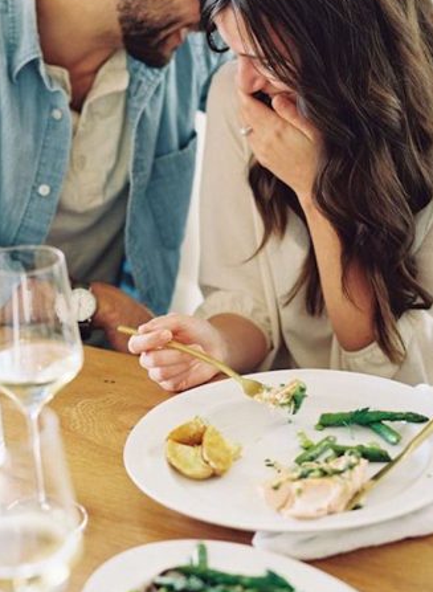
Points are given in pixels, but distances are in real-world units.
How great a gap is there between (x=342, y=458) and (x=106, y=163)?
1.10 metres

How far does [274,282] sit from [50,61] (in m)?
0.62

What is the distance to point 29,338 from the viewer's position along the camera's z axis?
3.34 feet

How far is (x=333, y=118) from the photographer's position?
1.63m

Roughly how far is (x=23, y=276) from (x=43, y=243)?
3.59 ft

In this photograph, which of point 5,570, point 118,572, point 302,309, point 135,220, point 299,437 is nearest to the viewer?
point 5,570

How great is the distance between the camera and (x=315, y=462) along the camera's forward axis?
1235 mm

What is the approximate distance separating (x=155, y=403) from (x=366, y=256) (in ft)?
1.54

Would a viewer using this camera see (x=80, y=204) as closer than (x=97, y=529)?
No

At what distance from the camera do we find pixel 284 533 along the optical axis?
3.65 feet

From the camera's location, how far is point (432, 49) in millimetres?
1756

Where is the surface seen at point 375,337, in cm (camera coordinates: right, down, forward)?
(24, 6, 172)

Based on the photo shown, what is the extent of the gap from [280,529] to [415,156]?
2.54 feet

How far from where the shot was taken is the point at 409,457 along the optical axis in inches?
49.2

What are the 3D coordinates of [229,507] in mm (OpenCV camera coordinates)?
(14, 219, 1161)

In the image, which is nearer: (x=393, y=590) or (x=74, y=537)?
(x=74, y=537)

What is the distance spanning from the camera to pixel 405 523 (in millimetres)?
1138

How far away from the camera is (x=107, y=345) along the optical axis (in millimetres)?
2050

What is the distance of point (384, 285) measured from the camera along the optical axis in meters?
1.72

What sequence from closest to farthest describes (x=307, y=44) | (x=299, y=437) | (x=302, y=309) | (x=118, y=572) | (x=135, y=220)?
(x=118, y=572) < (x=299, y=437) < (x=307, y=44) < (x=302, y=309) < (x=135, y=220)

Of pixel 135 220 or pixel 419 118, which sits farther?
pixel 135 220

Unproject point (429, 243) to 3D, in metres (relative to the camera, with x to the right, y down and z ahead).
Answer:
(0.33, -0.08, 1.76)

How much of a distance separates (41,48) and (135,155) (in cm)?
27
